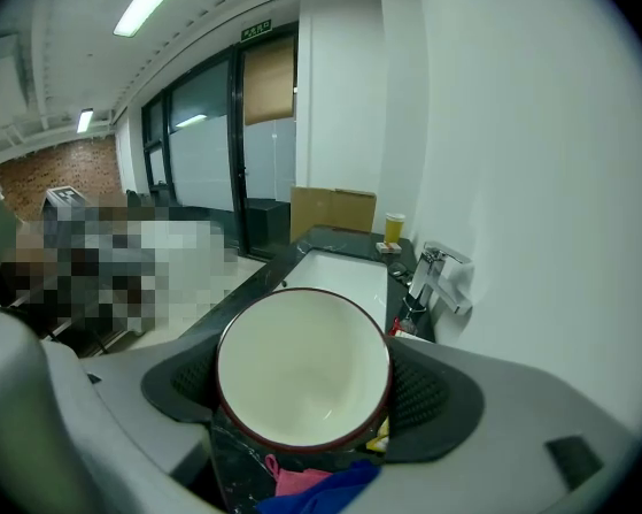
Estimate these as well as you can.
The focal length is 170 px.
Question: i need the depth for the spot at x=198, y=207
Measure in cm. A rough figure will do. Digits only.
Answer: 218

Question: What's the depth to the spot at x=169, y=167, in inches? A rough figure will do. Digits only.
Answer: 81

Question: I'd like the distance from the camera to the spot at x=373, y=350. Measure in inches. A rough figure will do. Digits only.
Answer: 3

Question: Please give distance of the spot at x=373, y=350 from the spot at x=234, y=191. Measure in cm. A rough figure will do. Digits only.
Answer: 211

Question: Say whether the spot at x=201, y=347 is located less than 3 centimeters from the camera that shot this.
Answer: Nope.

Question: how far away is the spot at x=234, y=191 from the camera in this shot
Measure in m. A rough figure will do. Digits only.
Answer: 1.76

